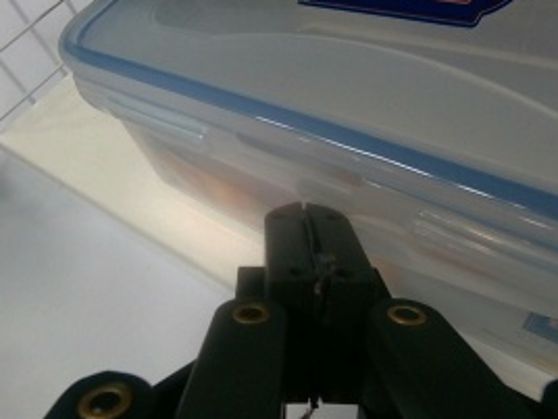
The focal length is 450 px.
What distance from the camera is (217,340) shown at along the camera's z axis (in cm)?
6.6

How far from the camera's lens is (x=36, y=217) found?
0.690 feet

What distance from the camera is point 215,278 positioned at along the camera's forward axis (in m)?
0.162

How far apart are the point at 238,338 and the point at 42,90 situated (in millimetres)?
263

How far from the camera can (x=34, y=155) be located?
0.714 ft

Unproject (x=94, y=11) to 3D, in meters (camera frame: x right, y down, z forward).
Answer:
(-0.058, -0.062, 0.141)

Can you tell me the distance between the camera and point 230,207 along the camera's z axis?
162mm

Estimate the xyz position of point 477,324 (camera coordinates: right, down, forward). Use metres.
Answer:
(0.046, 0.027, 0.107)

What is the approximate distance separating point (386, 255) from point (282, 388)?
0.052m

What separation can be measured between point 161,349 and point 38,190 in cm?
11.8

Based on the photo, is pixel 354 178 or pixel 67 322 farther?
pixel 67 322

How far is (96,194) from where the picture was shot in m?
0.192

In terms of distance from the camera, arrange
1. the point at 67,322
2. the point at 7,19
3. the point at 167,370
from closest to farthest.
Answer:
the point at 167,370 < the point at 67,322 < the point at 7,19

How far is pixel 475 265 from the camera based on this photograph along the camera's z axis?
0.282ft

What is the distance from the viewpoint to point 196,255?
0.162m

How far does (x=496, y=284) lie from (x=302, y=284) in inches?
1.50

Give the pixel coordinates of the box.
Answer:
[461,130]

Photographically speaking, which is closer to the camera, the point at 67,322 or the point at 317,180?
the point at 317,180
